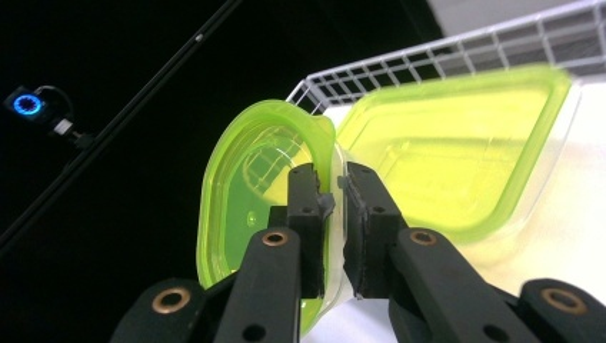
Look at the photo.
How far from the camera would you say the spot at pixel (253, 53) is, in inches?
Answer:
48.8 in
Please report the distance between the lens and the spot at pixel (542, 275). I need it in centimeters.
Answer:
14.5 cm
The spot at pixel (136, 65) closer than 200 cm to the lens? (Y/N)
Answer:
Y
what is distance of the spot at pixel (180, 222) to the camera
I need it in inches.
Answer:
47.5 in
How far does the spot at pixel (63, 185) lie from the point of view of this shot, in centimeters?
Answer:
96.2 cm
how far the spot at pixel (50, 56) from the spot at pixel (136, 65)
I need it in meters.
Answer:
0.228 m
